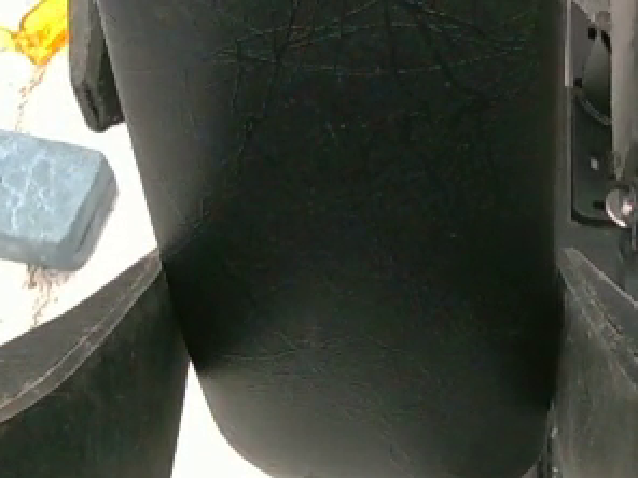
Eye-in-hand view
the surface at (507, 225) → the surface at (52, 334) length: 6.1 cm
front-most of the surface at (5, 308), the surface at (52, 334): the surface at (52, 334)
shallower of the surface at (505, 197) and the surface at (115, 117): the surface at (505, 197)
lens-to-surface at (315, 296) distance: 12.4 cm
